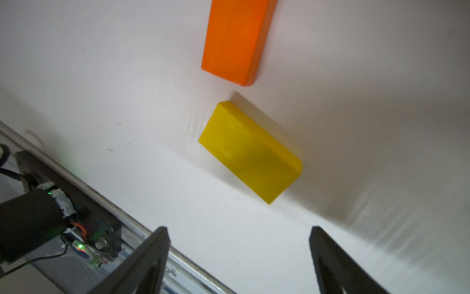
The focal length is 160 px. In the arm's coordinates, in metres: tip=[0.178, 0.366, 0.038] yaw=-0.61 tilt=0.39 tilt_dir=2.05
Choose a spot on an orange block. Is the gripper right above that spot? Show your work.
Orange block: pixel (234, 41)
Going straight down, the gripper lands at: (250, 207)
Error right in the image ≈ -0.007 m
Error up in the image ≈ 0.100 m
Image right, in the arm's axes = (cos(yaw), sin(yaw)) = (cos(-0.61), sin(-0.61)) = (0.820, -0.573)
Image up, in the arm's axes = (-sin(yaw), cos(yaw)) = (0.573, 0.820)
Move = error right × image right + error up × image up = -0.007 × (0.820, -0.573) + 0.100 × (0.573, 0.820) = (0.052, 0.086) m
Goal = tip + move = (0.178, 0.366) + (0.052, 0.086) = (0.230, 0.452) m
Length of the move = √(0.052² + 0.086²) = 0.100 m
Lined up (within 0.02 m)? 0.100 ≥ 0.02, so no
